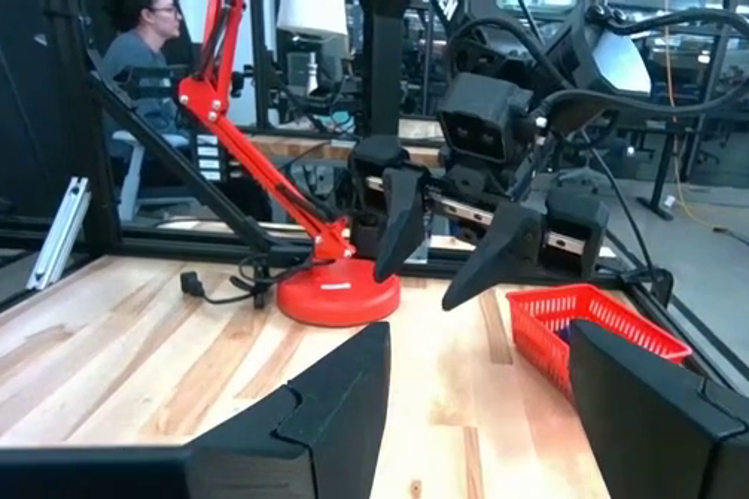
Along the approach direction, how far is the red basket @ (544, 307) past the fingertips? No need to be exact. About 16in.
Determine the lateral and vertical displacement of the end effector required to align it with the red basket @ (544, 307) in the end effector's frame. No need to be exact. Move the gripper 4in to the right and 7in down.
